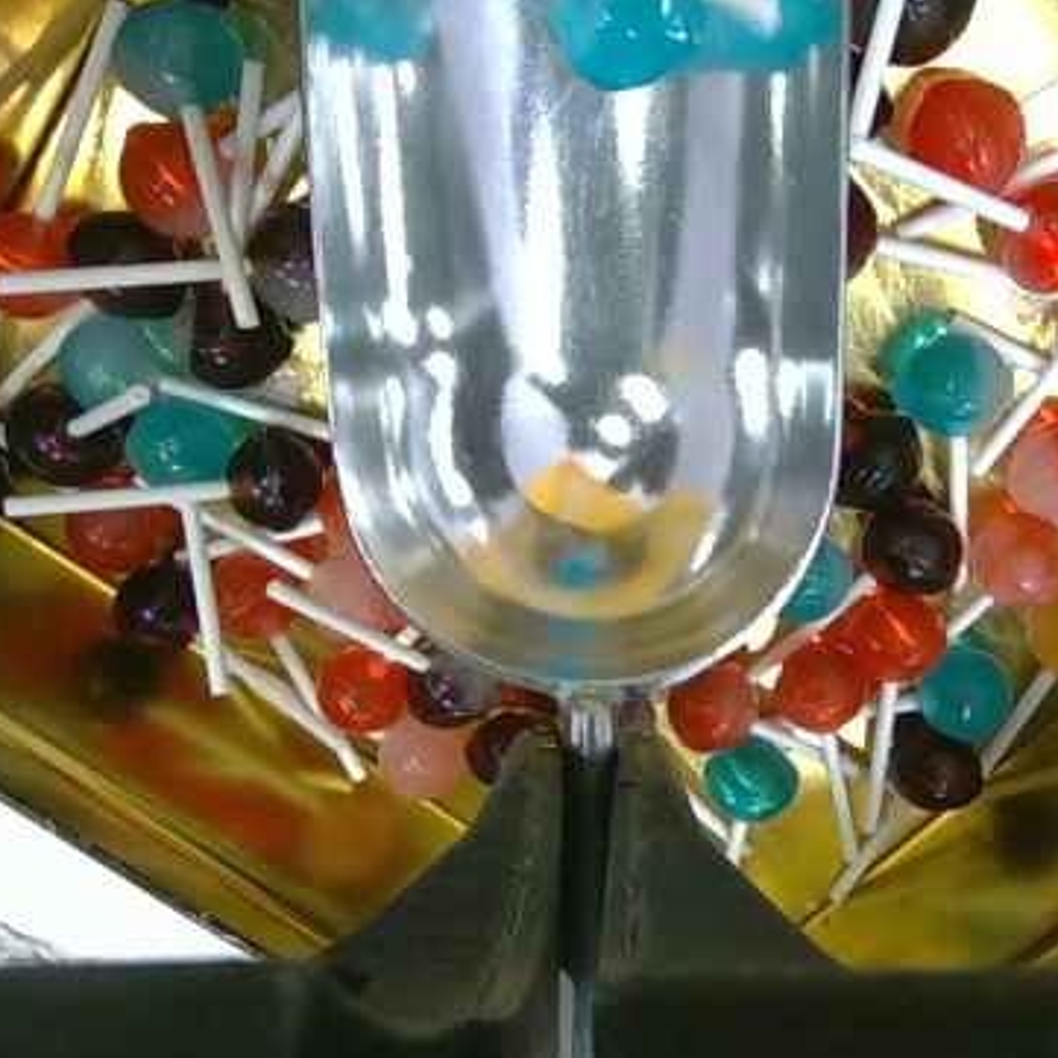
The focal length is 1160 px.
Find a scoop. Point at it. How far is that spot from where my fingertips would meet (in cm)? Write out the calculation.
Where the fingertips would meet: pixel (602, 765), depth ≈ 14.9 cm
Scoop: pixel (587, 282), depth ≈ 12.2 cm
Ahead = object depth - fingertip depth = 12.2 - 14.9 = -2.7 cm
Right of the fingertips ≈ 0.0 cm
Down from the fingertips ≈ -5.4 cm
Distance = √(ahead² + right² + down²) = √((-2.7)² + 0.0² + (-5.4)²) = 6.0 cm
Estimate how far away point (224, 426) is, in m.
0.163
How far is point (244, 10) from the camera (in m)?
0.139
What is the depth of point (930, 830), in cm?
19.0
